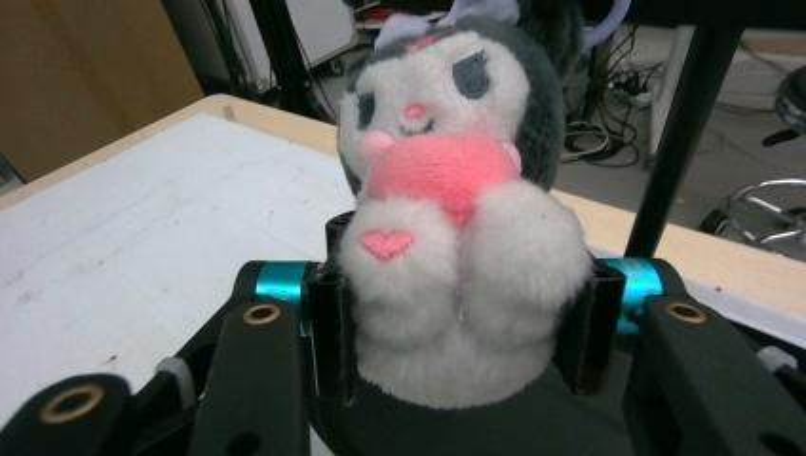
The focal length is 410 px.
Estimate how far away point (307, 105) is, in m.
1.410
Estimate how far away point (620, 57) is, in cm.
193.9
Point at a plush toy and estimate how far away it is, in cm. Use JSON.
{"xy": [466, 259], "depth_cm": 8.0}
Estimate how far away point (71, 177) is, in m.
0.470
